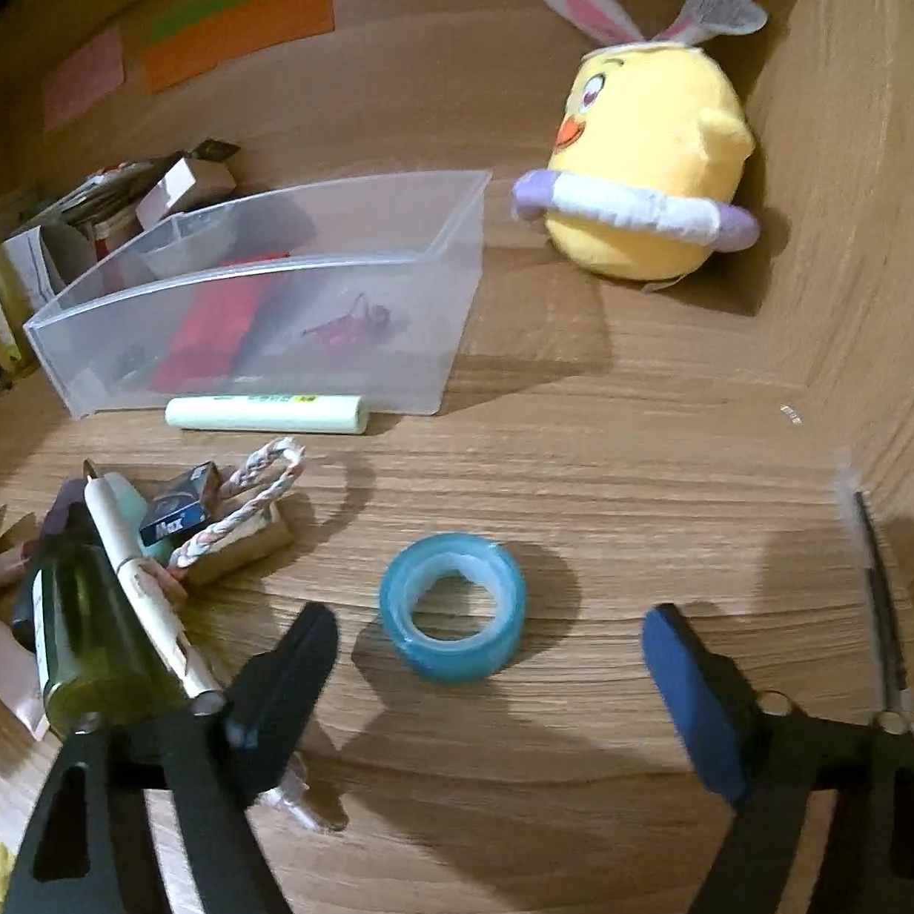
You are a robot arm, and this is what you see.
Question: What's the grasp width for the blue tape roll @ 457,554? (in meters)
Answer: approx. 0.038 meters

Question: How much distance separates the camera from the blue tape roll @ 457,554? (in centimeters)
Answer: approx. 12.6 centimeters

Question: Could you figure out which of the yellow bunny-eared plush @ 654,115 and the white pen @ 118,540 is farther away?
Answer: the yellow bunny-eared plush

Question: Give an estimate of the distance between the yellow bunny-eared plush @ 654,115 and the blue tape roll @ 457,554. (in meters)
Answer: approx. 0.245 meters

